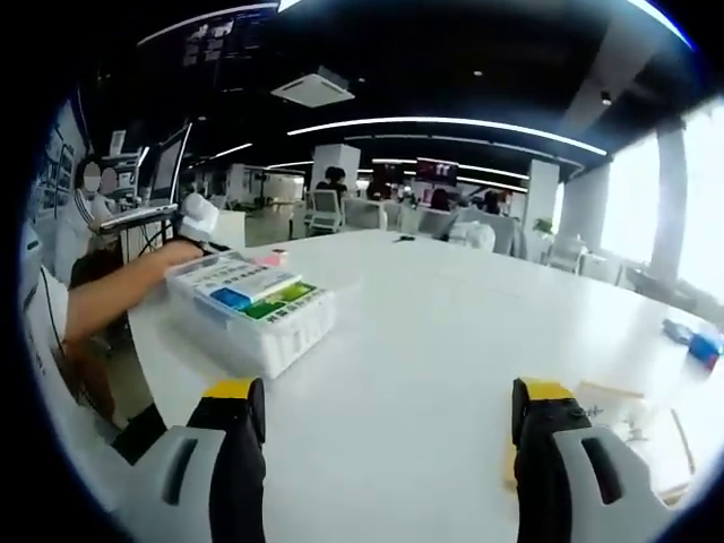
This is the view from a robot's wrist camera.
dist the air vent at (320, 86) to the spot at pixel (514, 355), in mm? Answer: 3711
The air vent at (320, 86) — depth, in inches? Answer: 98.1
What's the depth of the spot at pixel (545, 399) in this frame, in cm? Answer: 7.3
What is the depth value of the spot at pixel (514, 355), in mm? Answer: 276
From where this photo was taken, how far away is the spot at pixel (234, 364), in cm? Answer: 19.8
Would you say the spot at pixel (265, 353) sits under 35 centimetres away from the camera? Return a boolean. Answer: true
